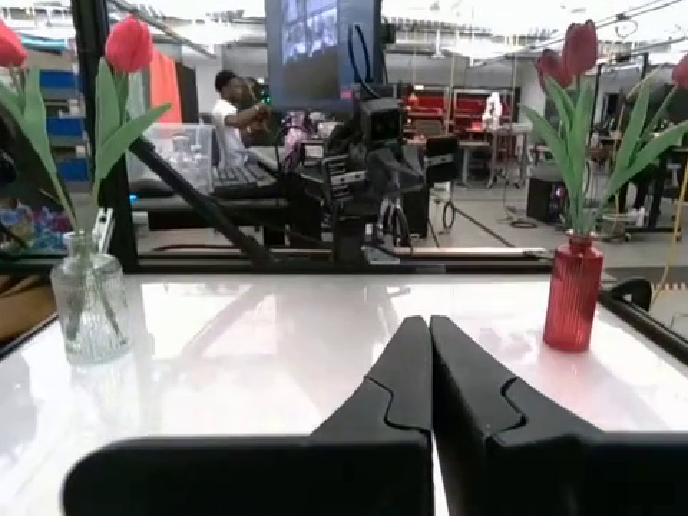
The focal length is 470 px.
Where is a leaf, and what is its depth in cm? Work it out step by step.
Pixel: (108, 99)
Edges: (106, 140), (109, 68)
Apparent size = √((109 - 106)² + (140 - 68)²) = 72 px
Physical size ≈ 6.6 cm
Distance = focal length × physical size / apparent size = 470 × 6.6 / 72 = 43.1 cm
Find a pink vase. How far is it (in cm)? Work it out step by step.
Pixel: (572, 287)
Edges: (563, 351), (582, 236)
Apparent size = √((582 - 563)² + (351 - 236)²) = 117 px
Physical size ≈ 13.1 cm
Distance = focal length × physical size / apparent size = 470 × 13.1 / 117 = 52.6 cm
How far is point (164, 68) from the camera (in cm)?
443.3
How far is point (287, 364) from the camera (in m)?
0.473
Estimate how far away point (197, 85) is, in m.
4.657
